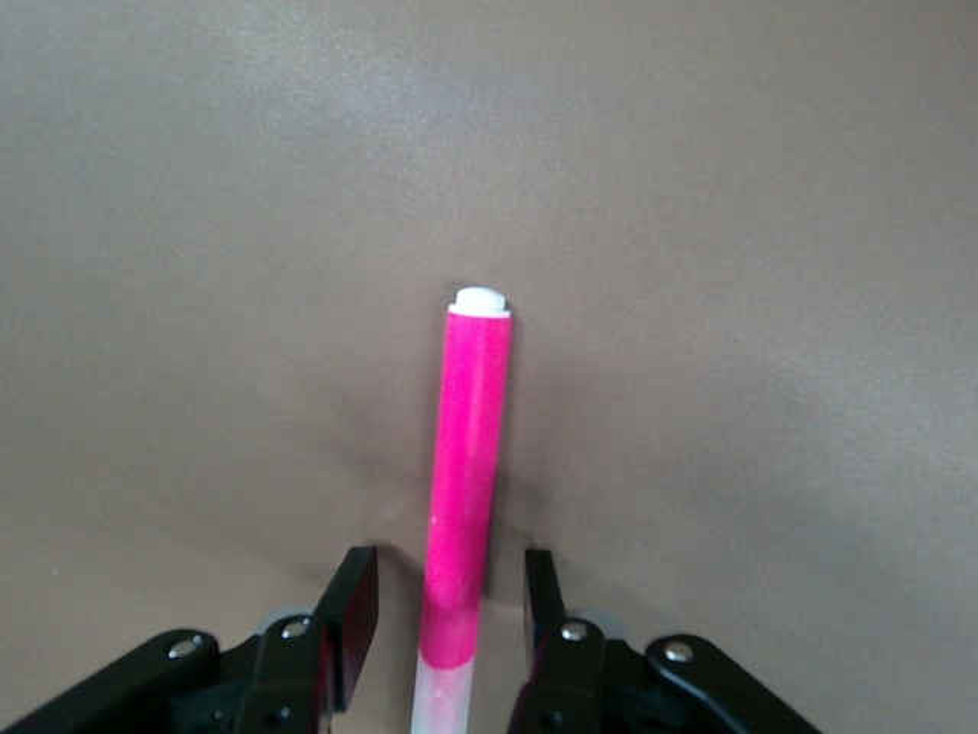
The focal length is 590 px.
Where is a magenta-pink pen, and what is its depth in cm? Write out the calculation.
Location: (480, 324)
Opposite edges: (432, 509), (490, 514)
Apparent span = √((490 − 432)² + (514 − 509)²) = 58 px
True span ≈ 1.4 cm
Depth = focal length × true span / apparent span = 590 × 1.4 / 58 = 14.2 cm
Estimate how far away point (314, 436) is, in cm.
15.5
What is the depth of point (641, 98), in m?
0.137
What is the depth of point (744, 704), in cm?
9.5
